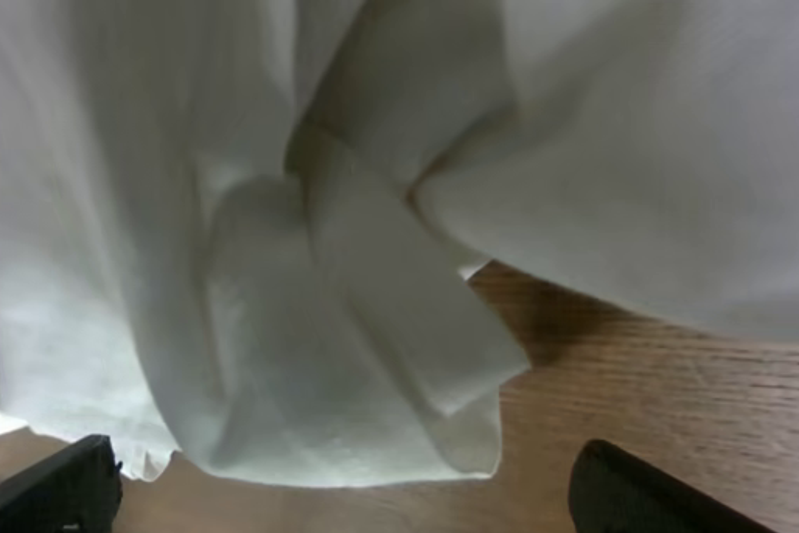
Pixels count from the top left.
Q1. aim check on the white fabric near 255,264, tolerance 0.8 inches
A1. nope

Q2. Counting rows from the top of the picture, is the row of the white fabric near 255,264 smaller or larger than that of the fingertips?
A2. smaller

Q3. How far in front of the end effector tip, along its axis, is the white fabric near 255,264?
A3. 0.4 inches

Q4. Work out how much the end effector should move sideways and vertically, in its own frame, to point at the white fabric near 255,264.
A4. 0.6 inches to the left, then 1.4 inches up

